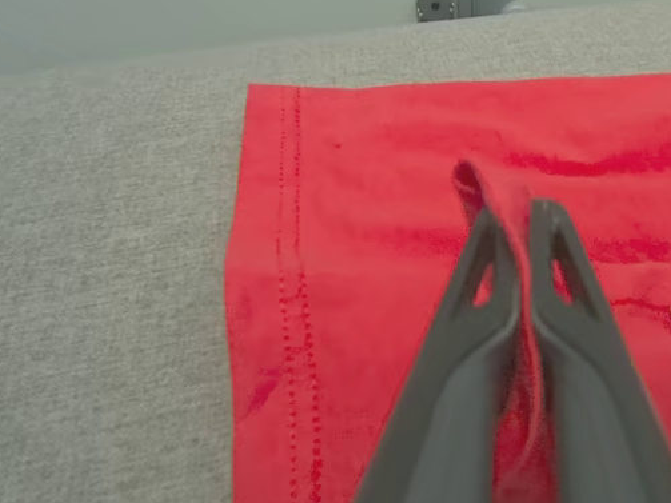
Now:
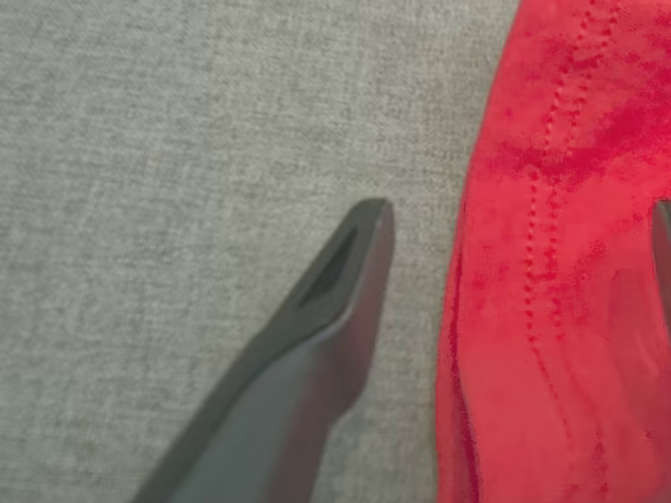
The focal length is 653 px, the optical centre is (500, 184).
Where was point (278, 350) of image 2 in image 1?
on the gripper
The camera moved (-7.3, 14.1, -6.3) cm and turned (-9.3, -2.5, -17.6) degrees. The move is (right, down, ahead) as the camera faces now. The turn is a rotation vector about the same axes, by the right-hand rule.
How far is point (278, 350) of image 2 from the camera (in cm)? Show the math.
Same point in image 1: it moves with the camera, so can't triangulate
Depth ≈ 7.5 cm
